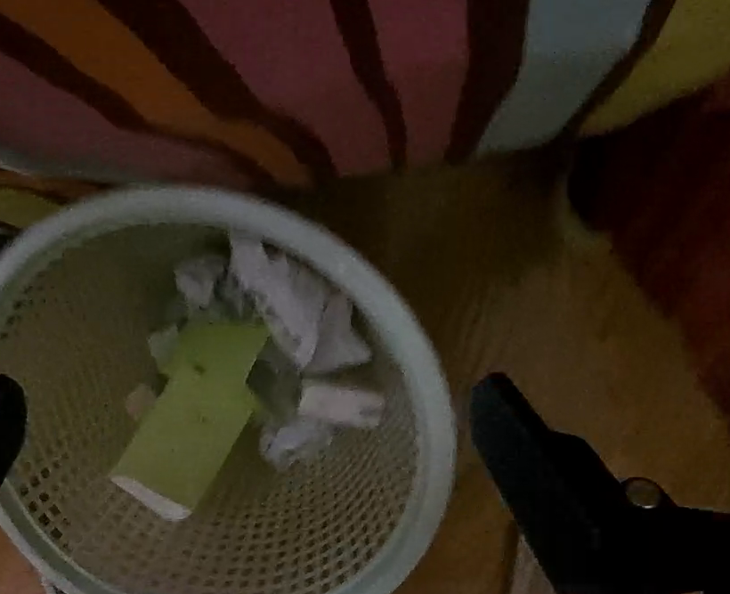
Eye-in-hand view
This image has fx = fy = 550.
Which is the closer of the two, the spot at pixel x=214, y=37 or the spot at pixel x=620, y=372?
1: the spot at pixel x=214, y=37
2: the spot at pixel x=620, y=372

1: the spot at pixel x=214, y=37

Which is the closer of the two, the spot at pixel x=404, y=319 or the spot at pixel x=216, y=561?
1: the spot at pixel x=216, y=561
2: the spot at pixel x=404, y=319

2: the spot at pixel x=404, y=319

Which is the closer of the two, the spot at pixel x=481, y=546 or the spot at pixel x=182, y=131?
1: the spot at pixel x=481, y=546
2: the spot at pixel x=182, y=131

2: the spot at pixel x=182, y=131

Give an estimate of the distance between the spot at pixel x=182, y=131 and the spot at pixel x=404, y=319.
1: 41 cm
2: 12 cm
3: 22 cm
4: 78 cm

2: 12 cm

